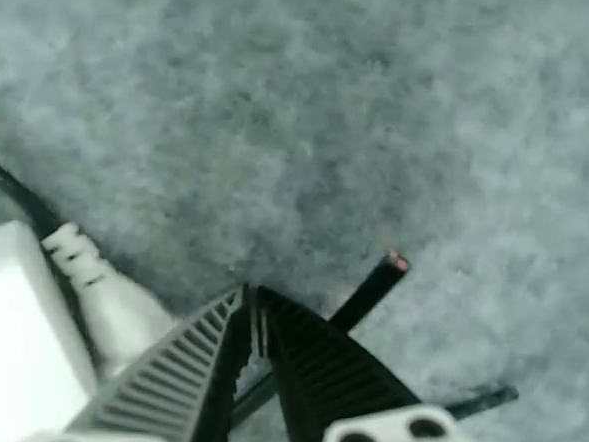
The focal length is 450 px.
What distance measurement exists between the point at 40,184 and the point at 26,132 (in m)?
0.012

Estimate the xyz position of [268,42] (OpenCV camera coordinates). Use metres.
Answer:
(-0.005, -0.036, 0.092)

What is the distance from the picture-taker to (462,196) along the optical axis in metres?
0.106

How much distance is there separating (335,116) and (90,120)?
5.2 centimetres

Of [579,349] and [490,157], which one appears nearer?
[490,157]

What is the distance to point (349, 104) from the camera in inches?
3.82

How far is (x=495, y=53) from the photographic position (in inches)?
3.72

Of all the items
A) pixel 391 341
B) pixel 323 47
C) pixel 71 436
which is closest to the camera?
pixel 71 436

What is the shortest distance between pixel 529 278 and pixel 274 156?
0.236 feet

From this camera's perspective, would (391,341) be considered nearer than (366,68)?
No

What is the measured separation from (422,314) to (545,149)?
0.161 feet

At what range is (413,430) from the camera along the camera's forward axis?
0.243 ft

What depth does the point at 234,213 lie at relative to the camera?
105 mm

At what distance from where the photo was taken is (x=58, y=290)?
0.103 meters

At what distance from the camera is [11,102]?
0.094 meters

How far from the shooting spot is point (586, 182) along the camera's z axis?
10.6 centimetres

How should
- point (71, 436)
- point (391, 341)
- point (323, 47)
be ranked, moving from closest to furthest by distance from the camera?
1. point (71, 436)
2. point (323, 47)
3. point (391, 341)

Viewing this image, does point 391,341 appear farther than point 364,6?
Yes

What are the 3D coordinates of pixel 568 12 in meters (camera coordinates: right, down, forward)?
(0.056, -0.043, 0.092)

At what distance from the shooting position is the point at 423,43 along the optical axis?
93 mm

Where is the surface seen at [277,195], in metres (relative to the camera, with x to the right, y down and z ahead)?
(-0.004, -0.006, 0.104)

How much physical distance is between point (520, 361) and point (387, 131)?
0.250ft

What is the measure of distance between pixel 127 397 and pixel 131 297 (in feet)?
0.096
